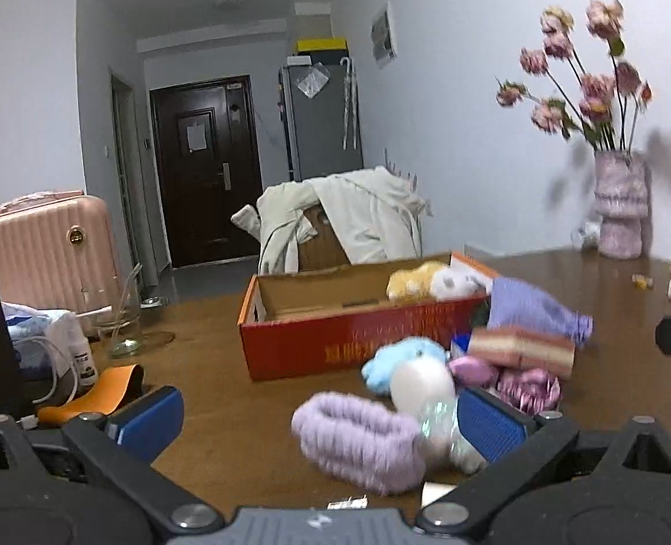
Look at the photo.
Can you tell how far the surface at <221, 133> is from the camera? [m] Tell me briefly. Depth: 4.600 m.
Next, the distance between the surface at <221, 133> and the surface at <332, 476>. [m] Tell me briefly. Approximately 4.808 m.
the depth at the surface at <231, 66>? [m] Tell me briefly. Around 4.415 m.
What is the distance between the surface at <168, 68> and the surface at <214, 367>, measured point to point? [m] Tell me briefly. Somewhere around 4.805 m.
how far away is the surface at <214, 367> from the camera in this shot
[m] Answer in a sentence. It's about 0.516 m away.
What's the range from the camera to the surface at <168, 68>? [m] Tell me briefly. Roughly 4.268 m from the viewpoint.
